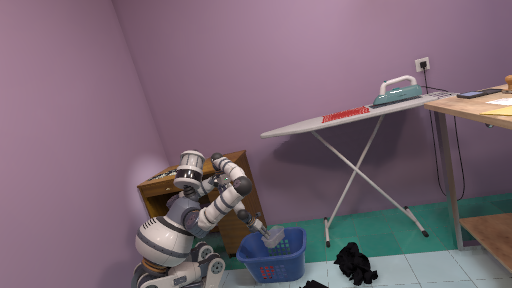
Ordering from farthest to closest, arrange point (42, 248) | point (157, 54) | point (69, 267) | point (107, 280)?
1. point (157, 54)
2. point (107, 280)
3. point (69, 267)
4. point (42, 248)

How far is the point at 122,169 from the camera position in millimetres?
1855

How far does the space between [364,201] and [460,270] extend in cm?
79.7

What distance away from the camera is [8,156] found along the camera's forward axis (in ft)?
3.983

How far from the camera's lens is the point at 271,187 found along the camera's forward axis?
7.309ft

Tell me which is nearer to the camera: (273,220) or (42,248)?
(42,248)

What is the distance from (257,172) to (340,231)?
2.678ft

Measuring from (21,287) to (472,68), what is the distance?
285.2 cm

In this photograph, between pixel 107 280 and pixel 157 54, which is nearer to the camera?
pixel 107 280

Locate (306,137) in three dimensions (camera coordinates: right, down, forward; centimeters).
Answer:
(41.3, -5.3, 205.6)

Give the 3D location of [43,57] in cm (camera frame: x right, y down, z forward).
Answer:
(-125.0, -50.9, 147.9)

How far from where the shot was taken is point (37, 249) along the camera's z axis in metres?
1.244

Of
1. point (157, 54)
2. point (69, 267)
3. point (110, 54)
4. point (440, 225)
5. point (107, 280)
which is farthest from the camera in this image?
point (157, 54)

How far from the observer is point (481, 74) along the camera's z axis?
1.702 m

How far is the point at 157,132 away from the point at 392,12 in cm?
210.7

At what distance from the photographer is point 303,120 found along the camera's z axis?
202.9 centimetres

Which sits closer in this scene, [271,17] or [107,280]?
[107,280]

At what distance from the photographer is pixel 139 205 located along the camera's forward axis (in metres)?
1.935

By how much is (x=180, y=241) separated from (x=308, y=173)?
1.228m

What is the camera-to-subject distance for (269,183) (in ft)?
7.293

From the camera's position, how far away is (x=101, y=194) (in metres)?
1.646

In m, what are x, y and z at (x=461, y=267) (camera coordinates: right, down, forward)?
(1.098, 0.660, 1.344)

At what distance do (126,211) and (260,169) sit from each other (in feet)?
3.549
